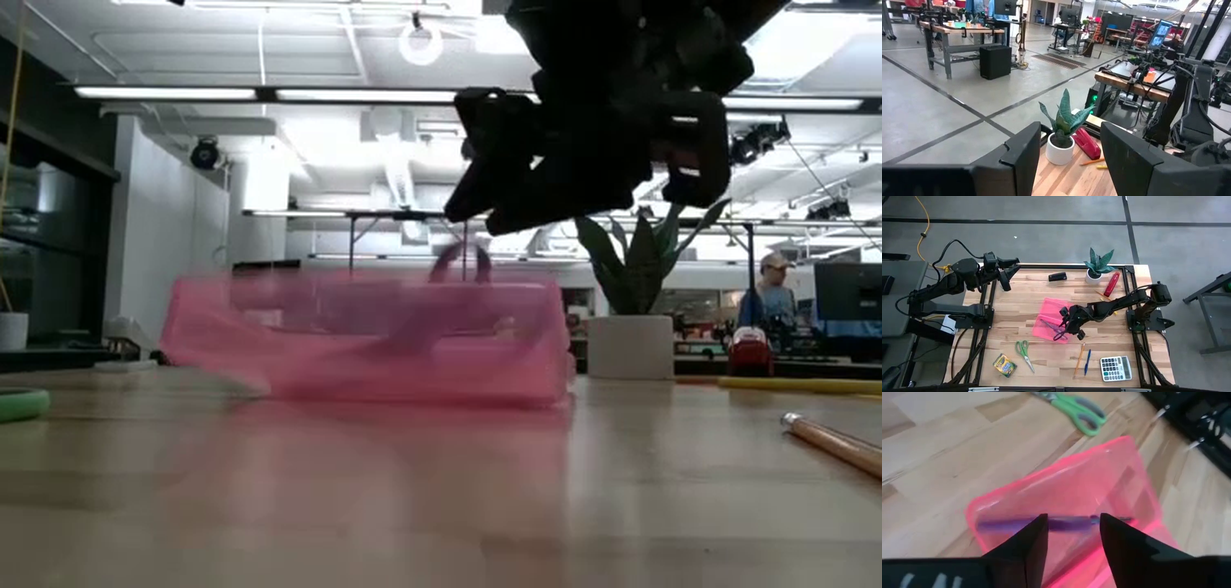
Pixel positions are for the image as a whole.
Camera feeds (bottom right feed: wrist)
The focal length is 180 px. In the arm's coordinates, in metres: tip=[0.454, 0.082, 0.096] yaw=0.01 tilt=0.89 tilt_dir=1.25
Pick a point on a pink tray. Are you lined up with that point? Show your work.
Pink tray: at (1100, 490)
Spot straight below the gripper: (1034, 545)
Error right in the image ≈ 0.092 m
Error up in the image ≈ 0.083 m
Image right, in the arm's axes = (cos(yaw), sin(yaw)) = (cos(0.01), sin(0.01)) = (1.000, 0.010)
Image up, in the arm's axes = (-sin(yaw), cos(yaw)) = (-0.010, 1.000)
Move = error right × image right + error up × image up = 0.092 × (1.000, 0.010) + 0.083 × (-0.010, 1.000) = (0.091, 0.084) m
Target = tip + move = (0.454, 0.082) + (0.091, 0.084) = (0.545, 0.166) m
Distance to move = √(0.091² + 0.084²) = 0.124 m
Lined up (within 0.02 m)? 0.124 ≥ 0.02, so no
